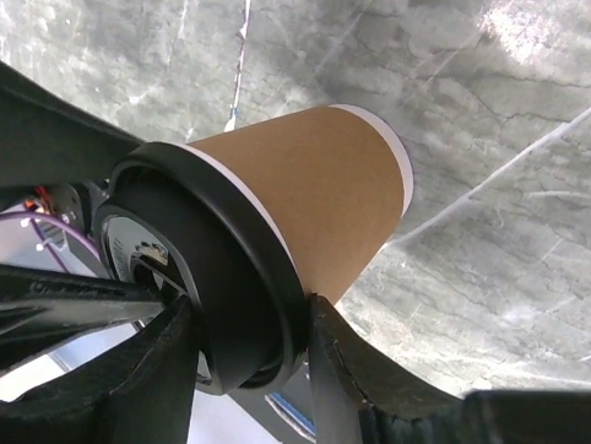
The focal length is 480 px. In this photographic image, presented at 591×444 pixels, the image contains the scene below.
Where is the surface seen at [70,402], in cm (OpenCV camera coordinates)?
(-3.2, 2.6, 6.5)

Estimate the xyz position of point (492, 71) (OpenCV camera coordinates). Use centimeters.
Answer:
(6.5, -4.9, 16.4)

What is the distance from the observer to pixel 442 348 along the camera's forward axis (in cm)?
23.3

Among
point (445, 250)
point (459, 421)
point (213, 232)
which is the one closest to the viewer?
point (459, 421)

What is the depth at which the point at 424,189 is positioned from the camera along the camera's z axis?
0.200m

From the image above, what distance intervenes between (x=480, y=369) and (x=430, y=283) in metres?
0.047

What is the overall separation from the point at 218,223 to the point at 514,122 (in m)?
0.107

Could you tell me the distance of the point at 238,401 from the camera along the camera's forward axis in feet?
1.301

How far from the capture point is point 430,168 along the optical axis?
194mm

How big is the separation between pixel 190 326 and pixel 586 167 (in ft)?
0.437

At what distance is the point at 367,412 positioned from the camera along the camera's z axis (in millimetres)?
61

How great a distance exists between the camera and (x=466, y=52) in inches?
6.54

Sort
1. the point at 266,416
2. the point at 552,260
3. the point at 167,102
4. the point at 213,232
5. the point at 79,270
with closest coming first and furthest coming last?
the point at 213,232 → the point at 552,260 → the point at 167,102 → the point at 266,416 → the point at 79,270

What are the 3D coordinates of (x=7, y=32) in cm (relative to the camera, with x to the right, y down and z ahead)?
(-22.6, -14.9, 37.2)

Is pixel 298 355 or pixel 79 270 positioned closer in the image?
pixel 298 355

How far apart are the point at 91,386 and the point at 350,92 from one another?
0.523 feet

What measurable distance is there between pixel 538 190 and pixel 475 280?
4.9cm

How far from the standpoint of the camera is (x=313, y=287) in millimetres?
140

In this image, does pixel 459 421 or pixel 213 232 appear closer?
pixel 459 421

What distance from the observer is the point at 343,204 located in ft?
0.512

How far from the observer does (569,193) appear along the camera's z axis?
0.543ft

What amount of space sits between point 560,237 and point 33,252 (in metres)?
0.603

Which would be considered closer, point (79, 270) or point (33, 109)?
point (33, 109)
